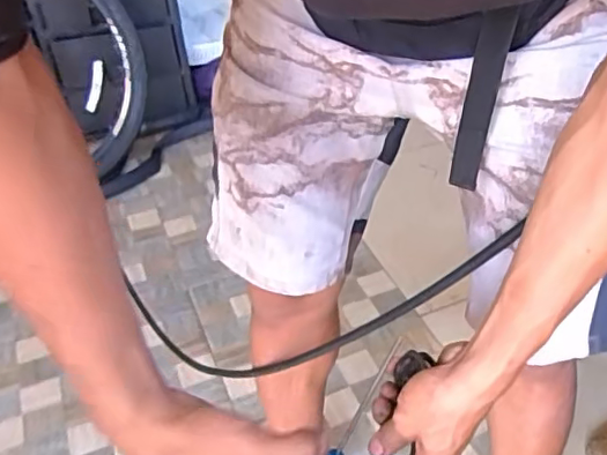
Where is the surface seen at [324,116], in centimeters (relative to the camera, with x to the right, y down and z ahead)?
(2.1, -10.0, 59.3)

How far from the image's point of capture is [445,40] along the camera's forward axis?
18.61 inches

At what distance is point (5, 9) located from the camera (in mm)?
354

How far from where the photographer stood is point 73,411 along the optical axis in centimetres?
118.8

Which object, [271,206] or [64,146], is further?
[271,206]

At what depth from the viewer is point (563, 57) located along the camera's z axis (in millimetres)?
477

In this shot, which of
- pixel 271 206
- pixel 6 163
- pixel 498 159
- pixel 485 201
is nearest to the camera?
pixel 6 163

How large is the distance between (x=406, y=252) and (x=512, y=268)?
48.98 inches

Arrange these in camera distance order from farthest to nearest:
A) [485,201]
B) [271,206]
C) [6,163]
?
[271,206]
[485,201]
[6,163]

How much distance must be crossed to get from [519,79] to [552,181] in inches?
4.77

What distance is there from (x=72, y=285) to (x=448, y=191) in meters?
1.382

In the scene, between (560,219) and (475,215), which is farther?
(475,215)

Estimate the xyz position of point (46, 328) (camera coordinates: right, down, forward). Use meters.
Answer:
(-0.140, 0.057, 0.391)

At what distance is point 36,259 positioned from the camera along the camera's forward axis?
38.7 centimetres

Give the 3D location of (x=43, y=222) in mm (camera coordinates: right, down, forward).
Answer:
(-140, -2, 388)

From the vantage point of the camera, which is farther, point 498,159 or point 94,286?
point 498,159

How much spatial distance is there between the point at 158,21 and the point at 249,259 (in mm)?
1322

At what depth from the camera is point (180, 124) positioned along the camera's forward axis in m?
1.927

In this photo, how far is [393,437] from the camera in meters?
0.497

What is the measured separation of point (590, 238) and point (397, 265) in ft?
4.215

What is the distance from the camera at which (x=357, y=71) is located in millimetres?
533

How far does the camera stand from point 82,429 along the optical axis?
45.40 inches

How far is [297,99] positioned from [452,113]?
13.7 cm
